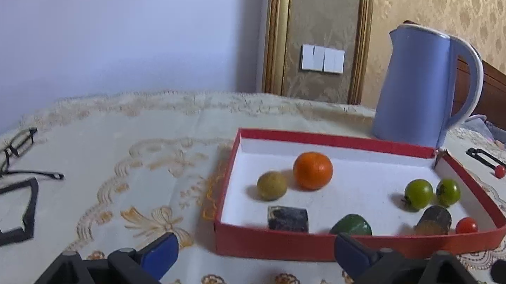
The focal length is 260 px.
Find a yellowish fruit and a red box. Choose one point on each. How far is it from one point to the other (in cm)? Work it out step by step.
Yellowish fruit: pixel (273, 184), depth ≈ 24.4 cm
Red box: pixel (374, 165), depth ≈ 33.4 cm
Difference in the image plane ≈ 14.7 cm
Depth difference = 33.4 - 24.4 = 9.0 cm
Distance = √(difference in the image plane² + depth difference²) = √(14.7² + 9.0²) = 17.2 cm
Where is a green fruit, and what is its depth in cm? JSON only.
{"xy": [419, 192], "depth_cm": 24.2}
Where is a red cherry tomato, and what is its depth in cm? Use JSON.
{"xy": [466, 225], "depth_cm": 20.0}
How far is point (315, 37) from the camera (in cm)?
80.3
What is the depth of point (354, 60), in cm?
87.4
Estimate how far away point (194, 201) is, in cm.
24.3
